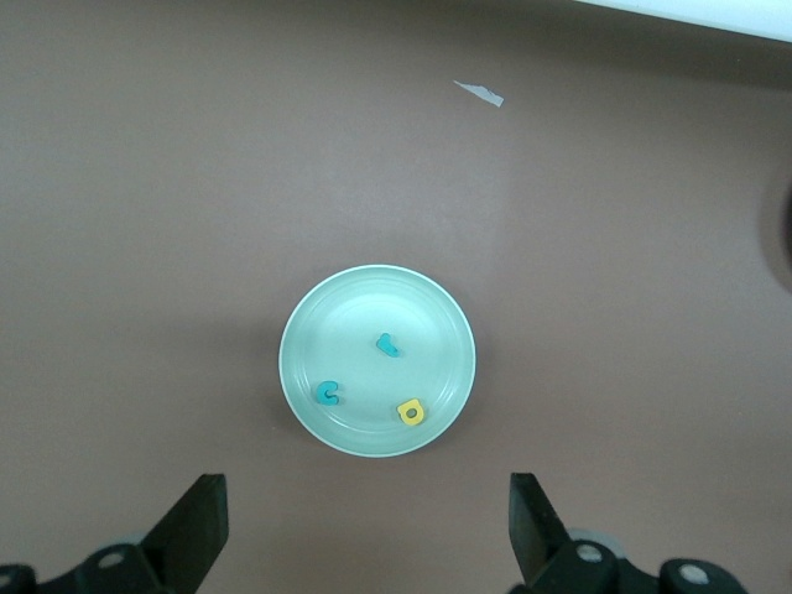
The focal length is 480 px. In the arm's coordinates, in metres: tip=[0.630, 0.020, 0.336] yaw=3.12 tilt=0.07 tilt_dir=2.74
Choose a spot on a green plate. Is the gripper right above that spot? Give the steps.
Green plate: pixel (334, 345)
Spot straight below the gripper: (369, 325)
Gap right in the picture ≈ -0.037 m
Gap up in the picture ≈ -0.021 m
Picture right, in the arm's axes = (cos(yaw), sin(yaw)) = (cos(3.12), sin(3.12)) = (-1.000, 0.022)
Picture up, in the arm's axes = (-sin(yaw), cos(yaw)) = (-0.022, -1.000)
Move = gap right * picture right + gap up * picture up = -0.037 * (-1.000, 0.022) + (-0.021) * (-0.022, -1.000) = (0.037, 0.020) m
New position = tip + move = (0.630, 0.020) + (0.037, 0.020) = (0.667, 0.040) m
Length of the move = sqrt(0.037^2 + 0.020^2) = 0.042 m
Lined up (within 0.02 m)? 0.042 >= 0.02, so no
